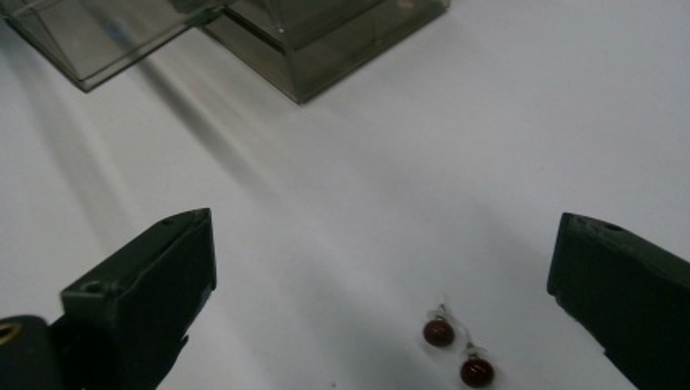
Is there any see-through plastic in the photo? Yes, there is tinted see-through plastic at the top.
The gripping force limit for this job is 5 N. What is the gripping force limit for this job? The gripping force limit is 5 N.
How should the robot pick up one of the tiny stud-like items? Gently, with a precise, light pinch.
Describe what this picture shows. Two black gripper fingers reach over a white surface holding two small dark red stud-like items, with tinted clear plastic box-like pieces at the top.
please estimate depth for the white table near (490, 122)
Roughly is fine. 189 mm.
